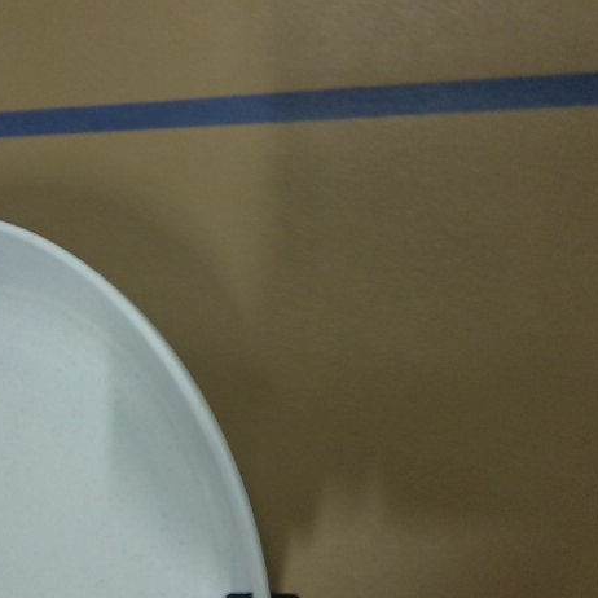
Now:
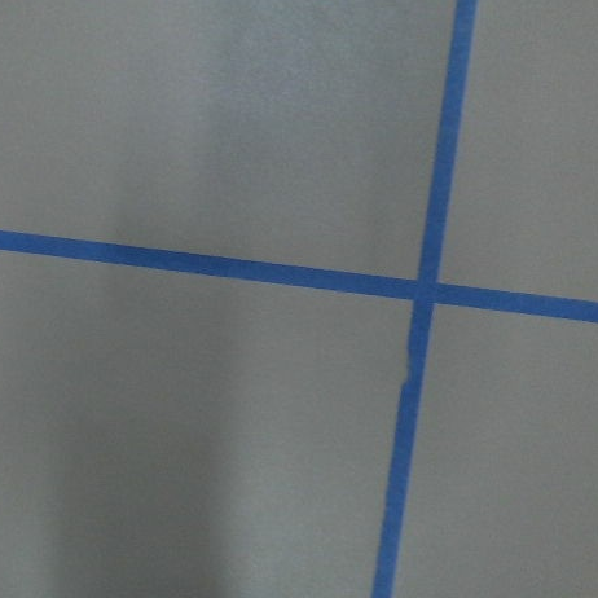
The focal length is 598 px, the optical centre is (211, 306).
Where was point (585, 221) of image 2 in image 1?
out of view
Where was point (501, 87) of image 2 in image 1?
out of view
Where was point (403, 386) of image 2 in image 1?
out of view
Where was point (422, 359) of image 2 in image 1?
out of view
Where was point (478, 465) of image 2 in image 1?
out of view
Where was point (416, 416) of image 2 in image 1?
out of view
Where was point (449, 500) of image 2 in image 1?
out of view
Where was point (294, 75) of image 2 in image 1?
out of view
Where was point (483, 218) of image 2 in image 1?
out of view
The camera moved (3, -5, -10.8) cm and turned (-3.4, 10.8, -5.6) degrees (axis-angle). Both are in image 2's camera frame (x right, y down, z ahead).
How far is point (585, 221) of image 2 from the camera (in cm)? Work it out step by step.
In image 1: out of view, so can't triangulate
Estimated depth ≈ 28.7 cm
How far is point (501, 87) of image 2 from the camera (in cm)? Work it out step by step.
In image 1: out of view, so can't triangulate
Estimated depth ≈ 28.9 cm
